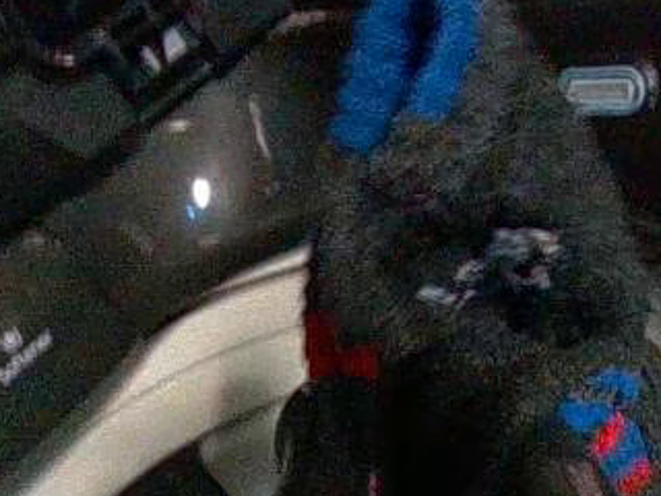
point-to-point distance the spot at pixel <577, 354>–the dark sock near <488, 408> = 1.4cm
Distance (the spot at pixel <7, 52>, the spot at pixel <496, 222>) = 31.3cm
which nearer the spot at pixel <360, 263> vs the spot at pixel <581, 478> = The spot at pixel <581, 478>
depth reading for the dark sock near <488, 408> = 8.3cm
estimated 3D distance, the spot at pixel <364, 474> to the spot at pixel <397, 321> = 2.2cm
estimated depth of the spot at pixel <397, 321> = 9.2cm
